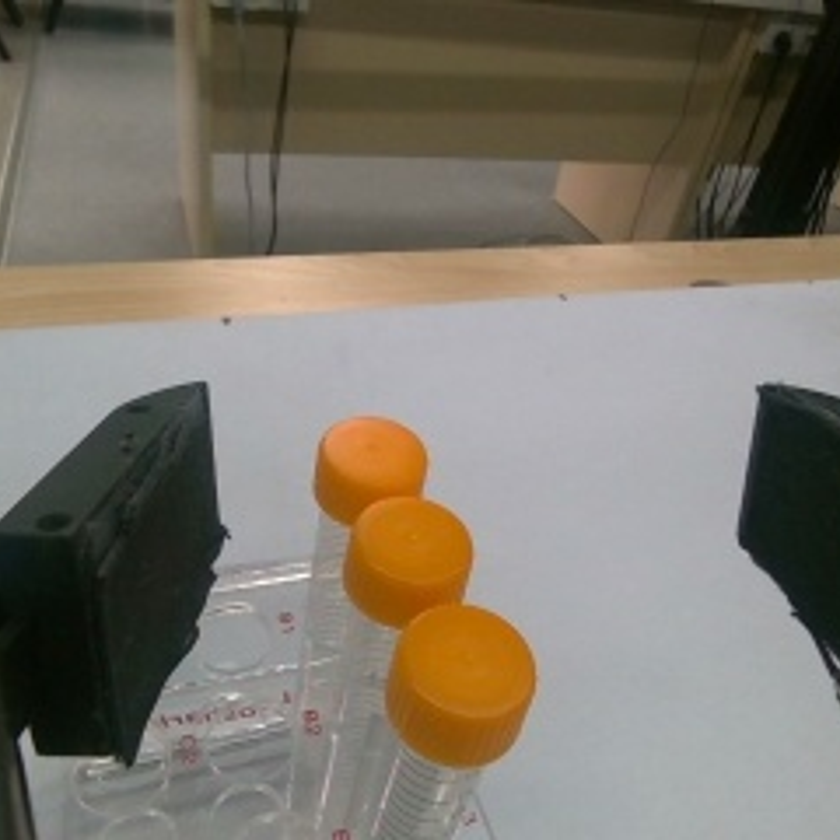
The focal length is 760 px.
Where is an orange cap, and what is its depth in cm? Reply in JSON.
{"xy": [460, 680], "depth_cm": 10.5}
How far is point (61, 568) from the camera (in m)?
0.06
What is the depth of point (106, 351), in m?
0.35
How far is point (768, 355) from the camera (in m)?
0.44
